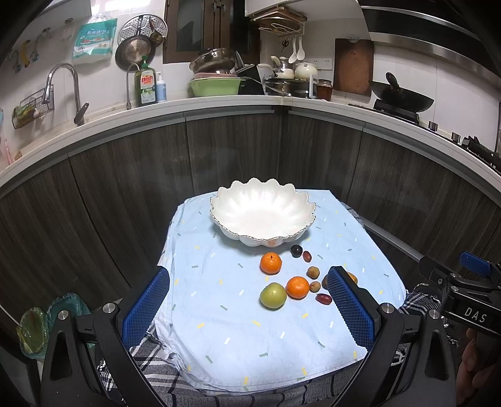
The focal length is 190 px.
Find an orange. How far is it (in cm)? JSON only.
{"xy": [270, 265], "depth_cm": 38.1}
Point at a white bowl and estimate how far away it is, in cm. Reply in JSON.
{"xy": [268, 213], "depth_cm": 56.6}
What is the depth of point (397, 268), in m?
0.544
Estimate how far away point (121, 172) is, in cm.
48.3
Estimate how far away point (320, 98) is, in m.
0.954
